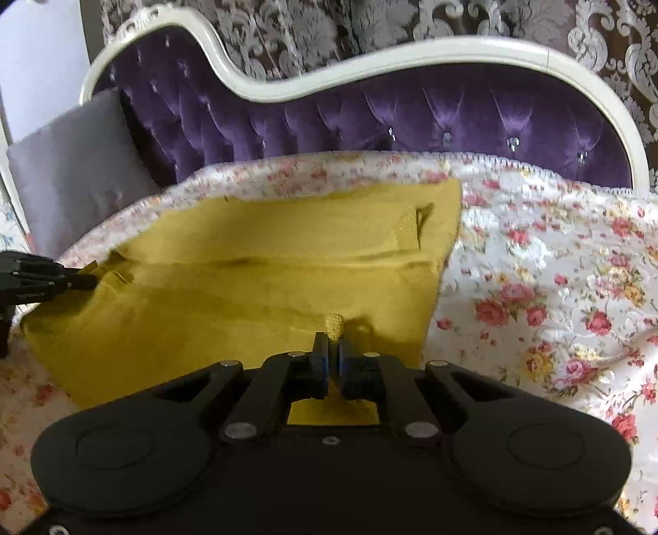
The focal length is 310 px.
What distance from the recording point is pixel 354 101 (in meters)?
0.441

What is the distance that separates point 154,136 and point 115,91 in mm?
191

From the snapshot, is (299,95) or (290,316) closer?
(290,316)

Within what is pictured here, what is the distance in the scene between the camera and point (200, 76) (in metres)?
0.591

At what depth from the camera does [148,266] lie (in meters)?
0.309

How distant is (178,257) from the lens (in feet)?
1.018

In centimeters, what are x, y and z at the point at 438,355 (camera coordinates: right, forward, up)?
(6.2, 16.8, -5.0)

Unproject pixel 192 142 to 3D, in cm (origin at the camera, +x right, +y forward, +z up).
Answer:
(-35.5, 67.1, 32.3)

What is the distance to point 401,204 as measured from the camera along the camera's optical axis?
11.26 inches

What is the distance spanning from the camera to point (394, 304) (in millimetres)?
196

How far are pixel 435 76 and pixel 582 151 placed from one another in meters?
0.232

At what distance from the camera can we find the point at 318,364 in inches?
3.78

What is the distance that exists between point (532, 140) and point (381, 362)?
1.280ft

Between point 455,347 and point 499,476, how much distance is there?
0.457ft

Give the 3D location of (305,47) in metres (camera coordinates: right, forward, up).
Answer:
(-0.052, 0.474, 0.425)

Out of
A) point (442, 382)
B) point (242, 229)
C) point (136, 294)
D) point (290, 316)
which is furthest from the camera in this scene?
point (242, 229)

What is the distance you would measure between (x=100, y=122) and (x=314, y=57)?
0.543 m

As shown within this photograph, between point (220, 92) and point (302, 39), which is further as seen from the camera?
point (220, 92)

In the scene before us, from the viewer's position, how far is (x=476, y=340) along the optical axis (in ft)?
0.560

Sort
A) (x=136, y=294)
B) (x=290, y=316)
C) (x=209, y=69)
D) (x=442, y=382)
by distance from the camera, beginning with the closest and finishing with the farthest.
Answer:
(x=442, y=382)
(x=290, y=316)
(x=136, y=294)
(x=209, y=69)

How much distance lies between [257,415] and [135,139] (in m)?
0.866

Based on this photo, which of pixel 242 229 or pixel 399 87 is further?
pixel 399 87

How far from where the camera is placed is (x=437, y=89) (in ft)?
1.181
